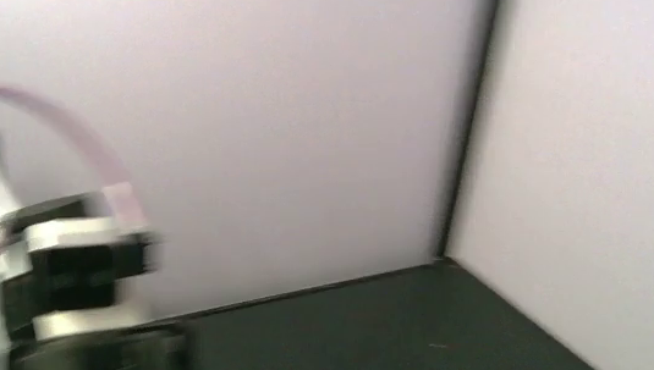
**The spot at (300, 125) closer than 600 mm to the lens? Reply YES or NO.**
NO

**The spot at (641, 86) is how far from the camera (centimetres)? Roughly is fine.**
75 cm

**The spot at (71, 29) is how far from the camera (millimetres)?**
653 mm

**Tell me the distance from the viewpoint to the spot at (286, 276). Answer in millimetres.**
980 mm

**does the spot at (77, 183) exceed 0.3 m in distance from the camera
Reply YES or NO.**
YES

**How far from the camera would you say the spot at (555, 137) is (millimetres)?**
870 mm

